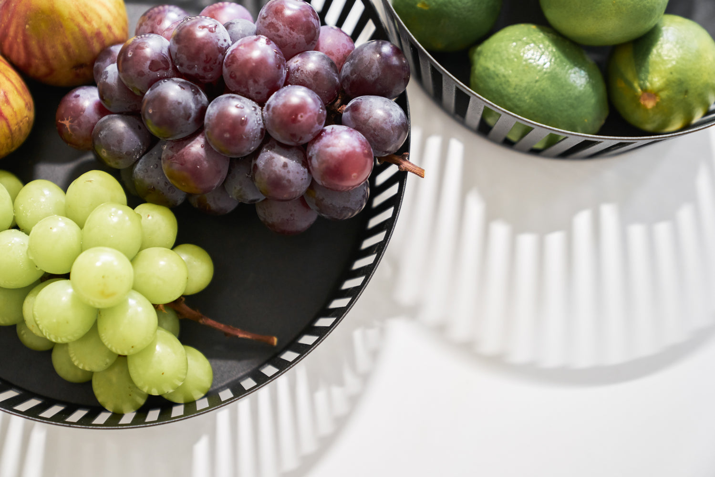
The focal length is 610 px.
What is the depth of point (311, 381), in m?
0.299
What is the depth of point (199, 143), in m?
0.237
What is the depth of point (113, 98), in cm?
24.6
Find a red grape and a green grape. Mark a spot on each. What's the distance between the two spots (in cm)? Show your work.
Red grape: pixel (339, 158), depth ≈ 22.5 cm
Green grape: pixel (128, 324), depth ≈ 22.9 cm
Offset across the image ≈ 10.0 cm
Depth offset = 22.9 − 22.5 = 0.4 cm
Total distance = √(offset across the image² + depth offset²) = √(10.0² + 0.4²) = 10.0 cm
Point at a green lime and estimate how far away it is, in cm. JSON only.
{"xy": [540, 79], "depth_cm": 26.0}
